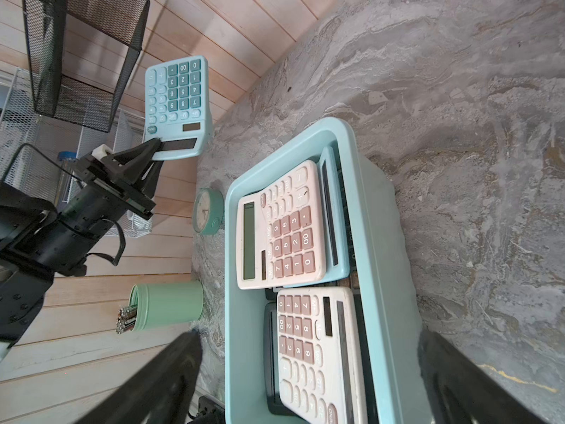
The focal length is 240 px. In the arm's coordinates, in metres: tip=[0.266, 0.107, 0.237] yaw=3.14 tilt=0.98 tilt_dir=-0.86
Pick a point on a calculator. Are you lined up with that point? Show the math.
Calculator: at (176, 106)
Going straight down, the gripper lands at: (460, 295)
Error right in the picture ≈ -0.298 m
Error up in the picture ≈ 0.246 m
Picture right, in the arm's axes = (cos(yaw), sin(yaw)) = (cos(3.14), sin(3.14)) = (-1.000, 0.002)
Picture up, in the arm's axes = (-sin(yaw), cos(yaw)) = (-0.002, -1.000)
Move = error right * picture right + error up * picture up = -0.298 * (-1.000, 0.002) + 0.246 * (-0.002, -1.000) = (0.298, -0.247) m
Target = tip + move = (0.266, 0.107) + (0.298, -0.247) = (0.564, -0.140) m
Length of the move = sqrt(0.298^2 + (-0.247)^2) = 0.387 m
Lined up (within 0.02 m)? 0.387 >= 0.02, so no
